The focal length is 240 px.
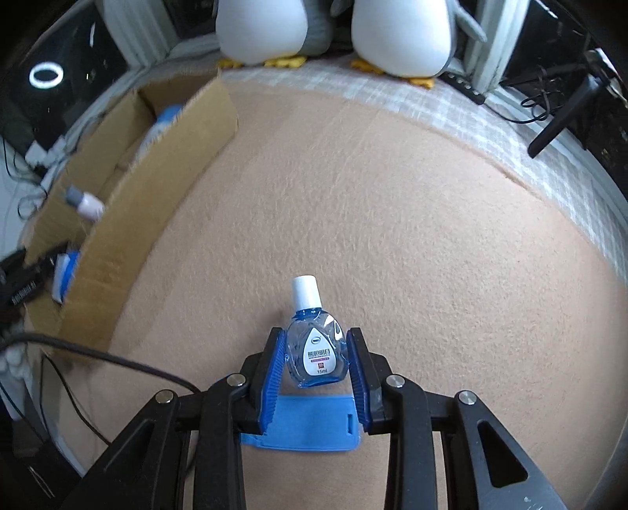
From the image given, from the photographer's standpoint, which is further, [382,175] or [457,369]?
[382,175]

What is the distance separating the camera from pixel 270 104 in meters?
0.20

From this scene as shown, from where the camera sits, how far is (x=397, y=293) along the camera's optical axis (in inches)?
5.63

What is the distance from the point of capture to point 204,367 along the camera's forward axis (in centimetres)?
13.9

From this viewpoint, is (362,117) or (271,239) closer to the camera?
(271,239)

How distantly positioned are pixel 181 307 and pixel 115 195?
8.9 cm

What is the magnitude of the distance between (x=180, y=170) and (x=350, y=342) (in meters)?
0.17

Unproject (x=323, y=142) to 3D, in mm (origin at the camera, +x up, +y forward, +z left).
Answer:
(108, 181, -7)

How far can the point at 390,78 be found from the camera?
21.3 centimetres

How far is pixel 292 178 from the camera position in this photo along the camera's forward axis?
0.17 metres

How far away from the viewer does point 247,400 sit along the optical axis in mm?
70

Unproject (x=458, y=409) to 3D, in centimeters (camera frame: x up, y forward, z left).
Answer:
(-4.3, 5.9, -4.6)

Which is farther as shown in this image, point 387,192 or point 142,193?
point 387,192

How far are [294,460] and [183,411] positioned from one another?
0.314ft

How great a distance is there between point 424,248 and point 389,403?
0.365 feet

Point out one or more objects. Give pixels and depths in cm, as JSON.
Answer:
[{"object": "small blue eye-drop bottle", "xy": [314, 345], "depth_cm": 11.1}, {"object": "tan mat", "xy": [393, 235], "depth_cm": 15.4}]

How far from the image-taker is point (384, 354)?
0.13 metres

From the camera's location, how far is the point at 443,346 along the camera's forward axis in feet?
0.43
